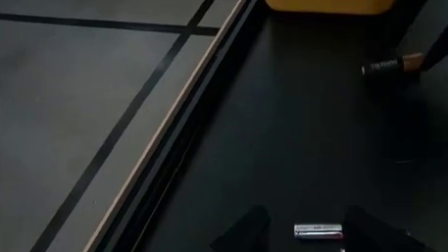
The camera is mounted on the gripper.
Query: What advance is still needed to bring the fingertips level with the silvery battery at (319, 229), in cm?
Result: 8.3 cm
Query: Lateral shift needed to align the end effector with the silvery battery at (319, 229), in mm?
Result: right by 20 mm
